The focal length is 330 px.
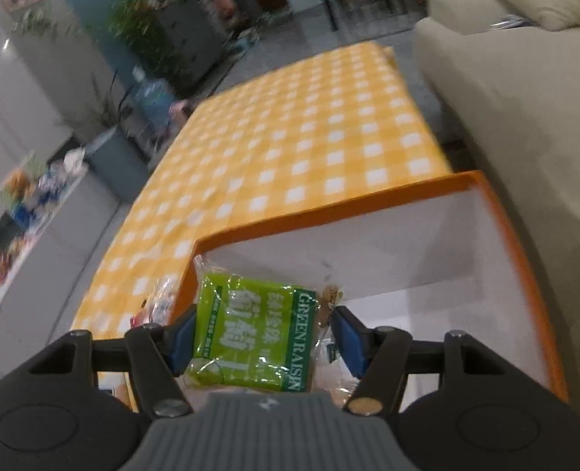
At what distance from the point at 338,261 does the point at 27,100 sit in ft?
7.222

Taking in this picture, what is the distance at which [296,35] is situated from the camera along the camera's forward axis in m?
3.215

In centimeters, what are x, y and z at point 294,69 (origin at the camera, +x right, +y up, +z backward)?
(1.6, 45.7, -83.3)

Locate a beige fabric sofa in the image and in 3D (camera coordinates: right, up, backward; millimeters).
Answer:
(529, 122), at (381, 175, -399)

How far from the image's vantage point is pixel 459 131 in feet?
2.510

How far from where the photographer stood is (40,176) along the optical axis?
1.473m

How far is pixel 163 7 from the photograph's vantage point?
2487mm

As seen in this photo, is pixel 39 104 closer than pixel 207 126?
No

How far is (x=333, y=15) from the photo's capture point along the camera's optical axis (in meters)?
2.712

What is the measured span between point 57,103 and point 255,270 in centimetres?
223.7

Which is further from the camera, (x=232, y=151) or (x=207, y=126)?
(x=207, y=126)

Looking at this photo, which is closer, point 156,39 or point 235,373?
point 235,373

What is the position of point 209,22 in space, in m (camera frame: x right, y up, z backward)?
(-0.924, 2.545, -3.283)

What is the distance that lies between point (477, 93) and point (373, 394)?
2.267 feet

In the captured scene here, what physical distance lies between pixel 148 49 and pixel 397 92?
9.281 ft

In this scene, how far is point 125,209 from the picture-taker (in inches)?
66.48

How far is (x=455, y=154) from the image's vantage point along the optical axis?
39.02 inches

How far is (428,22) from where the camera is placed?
816 mm
